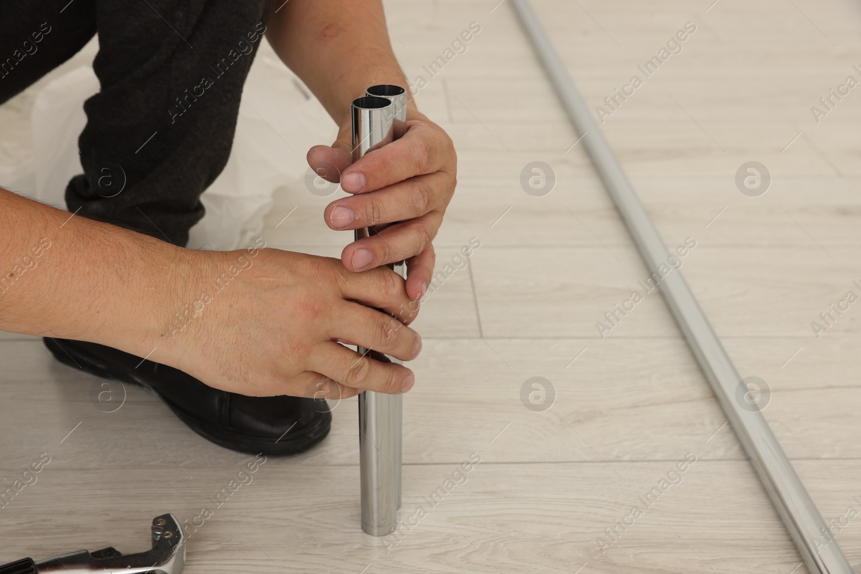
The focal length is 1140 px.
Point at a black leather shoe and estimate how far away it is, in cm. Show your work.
Location: (209, 402)
Endpoints: (44, 340), (323, 438)
Size in the image = √((323 - 44)² + (438 - 340)²) = 296 px
True size ≈ 21.0 cm
Distance from the camera = focal length · true size / size in the image = 1140 · 21.0 / 296 = 80.9 cm
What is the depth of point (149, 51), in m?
0.795
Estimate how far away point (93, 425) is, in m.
0.826
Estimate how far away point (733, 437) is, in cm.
84.5
